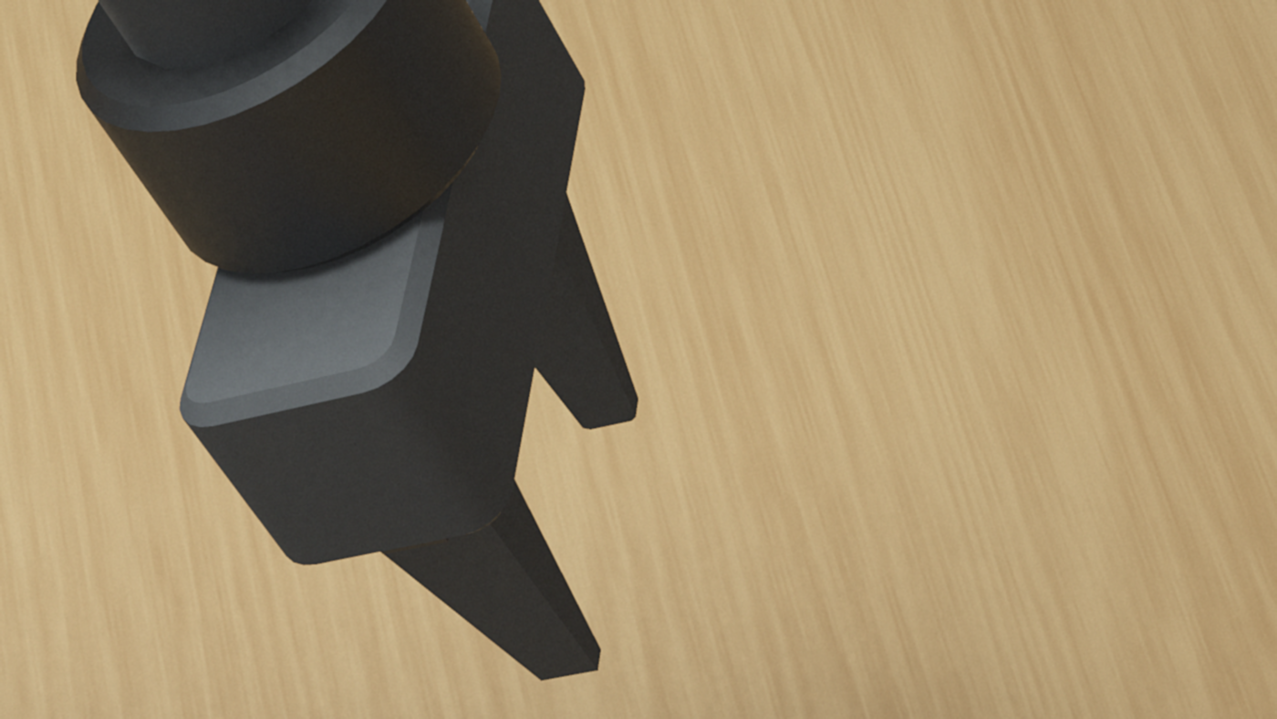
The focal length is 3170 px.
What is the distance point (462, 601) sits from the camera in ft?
1.962

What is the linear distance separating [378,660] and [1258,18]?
35.1 cm

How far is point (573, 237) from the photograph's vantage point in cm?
64.2

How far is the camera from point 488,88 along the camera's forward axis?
1.832 feet

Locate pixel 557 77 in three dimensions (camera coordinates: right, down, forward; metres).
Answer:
(-0.016, -0.055, 0.617)

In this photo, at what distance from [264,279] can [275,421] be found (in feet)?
0.105

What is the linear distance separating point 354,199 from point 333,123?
0.016 meters

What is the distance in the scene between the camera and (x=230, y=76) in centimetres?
53.0

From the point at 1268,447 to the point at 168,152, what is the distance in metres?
0.475

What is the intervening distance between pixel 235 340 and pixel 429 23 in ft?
0.212

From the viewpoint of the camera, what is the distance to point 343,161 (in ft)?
1.763

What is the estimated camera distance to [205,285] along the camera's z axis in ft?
3.173

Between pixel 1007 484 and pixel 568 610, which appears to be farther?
pixel 1007 484

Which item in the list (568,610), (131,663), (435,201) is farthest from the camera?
(131,663)

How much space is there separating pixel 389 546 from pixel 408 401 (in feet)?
0.120

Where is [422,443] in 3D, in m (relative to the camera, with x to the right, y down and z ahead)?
(-0.037, 0.014, 0.539)

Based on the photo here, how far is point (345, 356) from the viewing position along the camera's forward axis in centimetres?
53.4

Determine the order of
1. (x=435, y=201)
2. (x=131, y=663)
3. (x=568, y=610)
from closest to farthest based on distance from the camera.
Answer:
(x=435, y=201) → (x=568, y=610) → (x=131, y=663)

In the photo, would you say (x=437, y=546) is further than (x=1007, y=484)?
No

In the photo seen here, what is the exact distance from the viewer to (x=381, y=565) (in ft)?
3.001

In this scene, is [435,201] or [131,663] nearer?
[435,201]

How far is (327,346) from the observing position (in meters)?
0.538

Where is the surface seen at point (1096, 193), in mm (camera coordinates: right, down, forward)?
(141, -51, 976)
